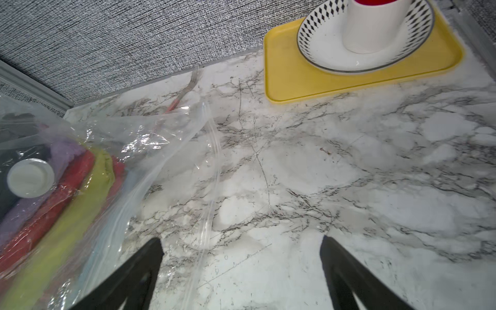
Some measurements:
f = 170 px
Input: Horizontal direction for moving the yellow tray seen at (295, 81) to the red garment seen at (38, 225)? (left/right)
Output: Left
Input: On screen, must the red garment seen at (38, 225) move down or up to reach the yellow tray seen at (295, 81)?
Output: Up
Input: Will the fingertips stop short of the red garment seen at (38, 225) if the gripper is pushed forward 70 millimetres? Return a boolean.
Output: True
